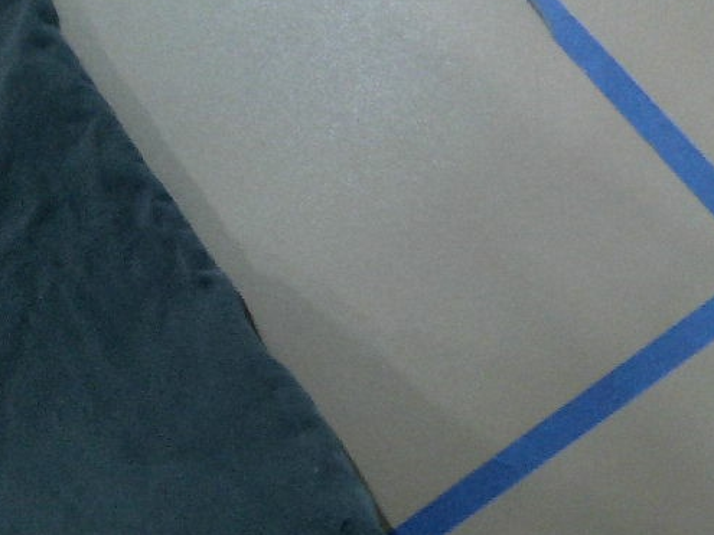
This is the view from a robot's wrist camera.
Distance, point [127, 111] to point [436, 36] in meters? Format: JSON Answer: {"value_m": 0.118}
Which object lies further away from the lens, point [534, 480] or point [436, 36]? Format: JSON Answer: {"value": "point [436, 36]"}
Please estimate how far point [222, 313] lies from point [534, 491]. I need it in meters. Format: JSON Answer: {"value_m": 0.113}
